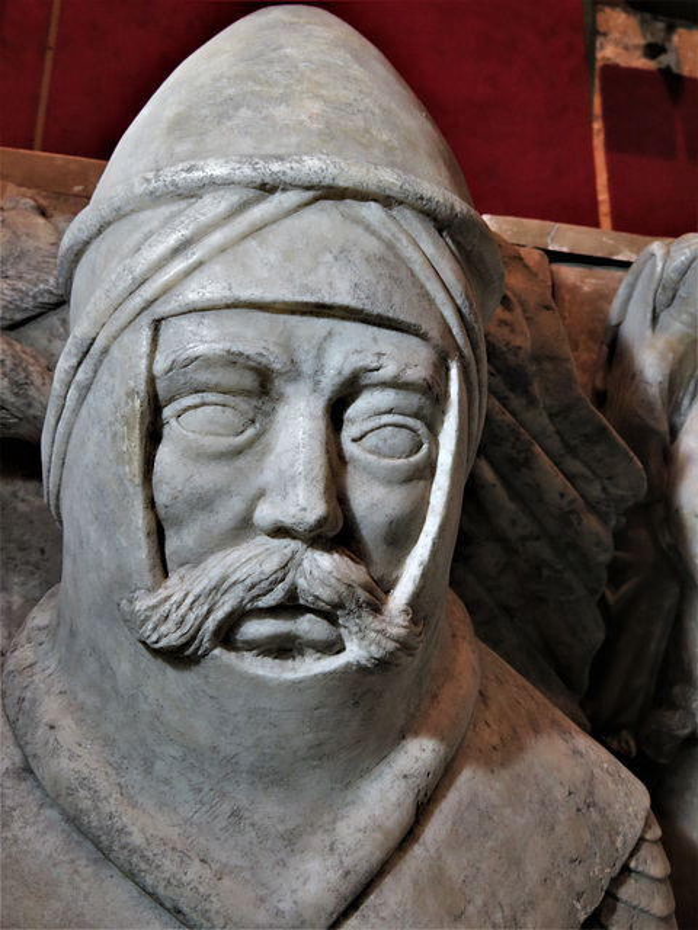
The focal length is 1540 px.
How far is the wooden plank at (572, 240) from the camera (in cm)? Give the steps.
Endpoints: (483, 218), (652, 242)
Actual size ~ 8.5 cm
Apparent size = sqrt((652 - 483)**2 + (242 - 218)**2) = 171 px
Depth = focal length * actual size / apparent size = 1540 * 8.5 / 171 = 76.5 cm
